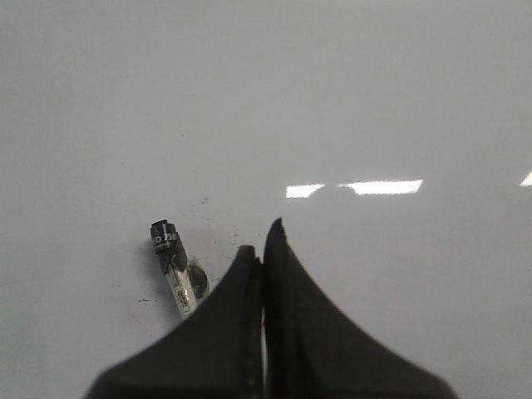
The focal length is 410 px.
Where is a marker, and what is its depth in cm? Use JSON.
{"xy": [170, 267], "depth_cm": 31.9}
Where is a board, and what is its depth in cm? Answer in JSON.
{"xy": [374, 99], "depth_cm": 36.9}
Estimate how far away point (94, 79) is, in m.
0.36
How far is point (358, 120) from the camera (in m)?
0.37
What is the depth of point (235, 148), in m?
0.36
